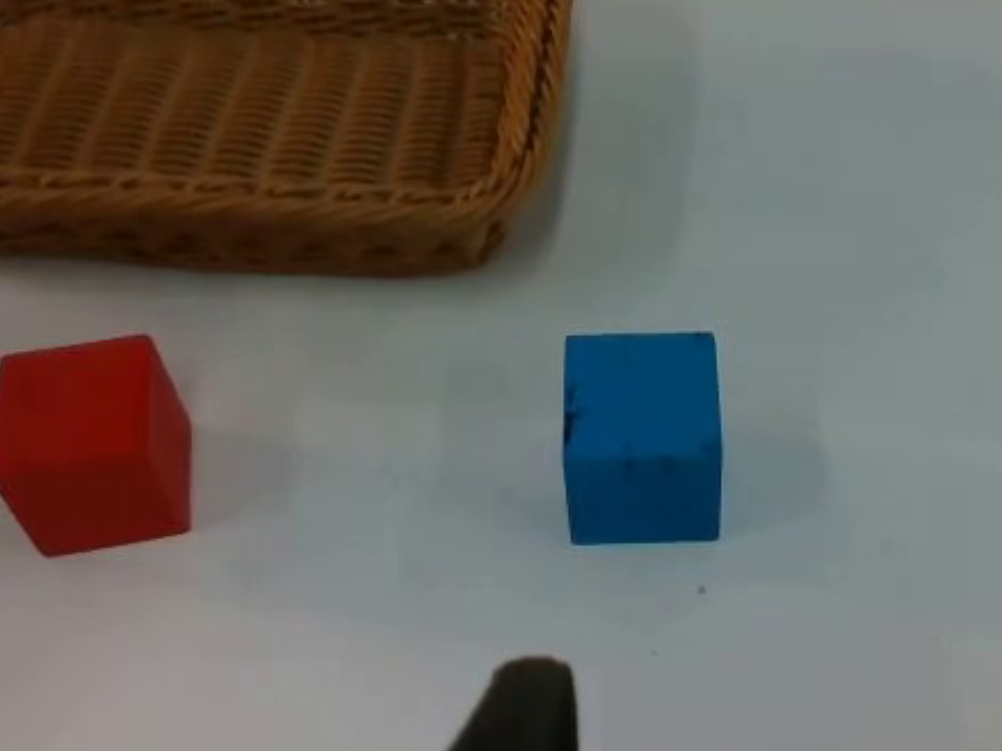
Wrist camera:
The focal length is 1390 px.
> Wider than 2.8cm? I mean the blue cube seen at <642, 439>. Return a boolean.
True
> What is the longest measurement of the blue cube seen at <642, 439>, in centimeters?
Around 6.8cm.
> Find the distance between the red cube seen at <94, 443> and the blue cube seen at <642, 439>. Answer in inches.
Around 6.5in.
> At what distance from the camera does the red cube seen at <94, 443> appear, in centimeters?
Around 42.3cm.
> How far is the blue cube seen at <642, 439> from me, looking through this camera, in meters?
Around 0.422m.
